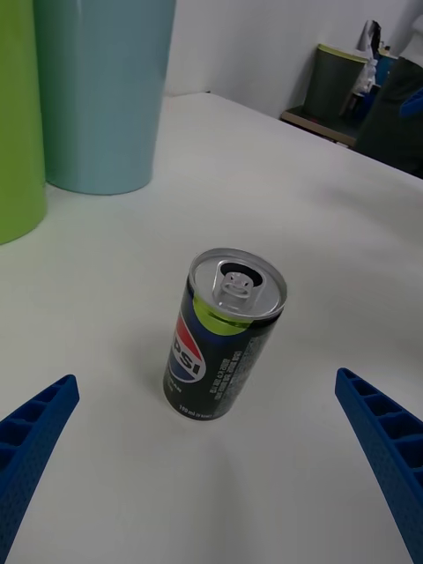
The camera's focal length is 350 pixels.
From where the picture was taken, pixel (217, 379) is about 0.19 meters away.
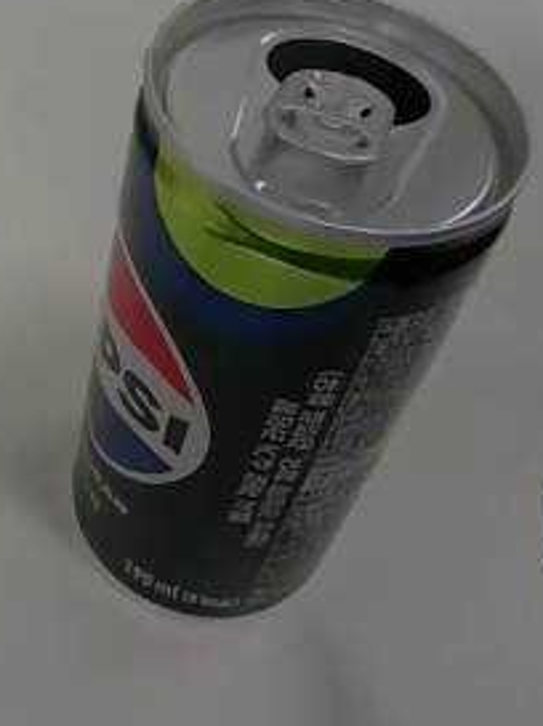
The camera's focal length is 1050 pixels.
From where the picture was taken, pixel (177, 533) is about 0.18 meters away.
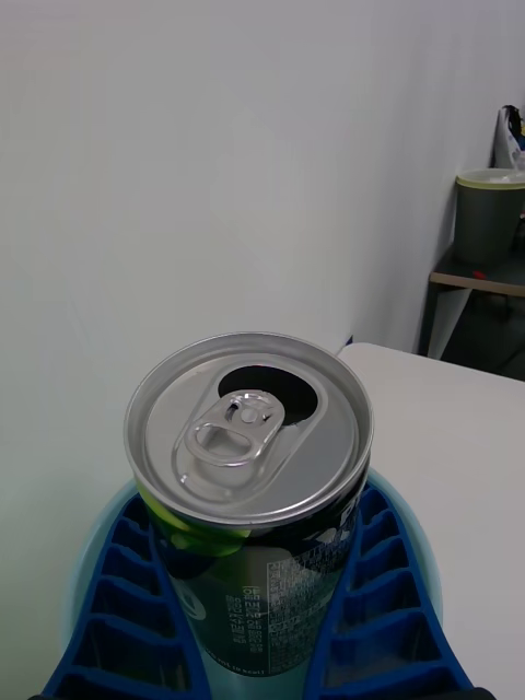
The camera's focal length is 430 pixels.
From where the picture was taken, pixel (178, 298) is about 0.36 meters away.
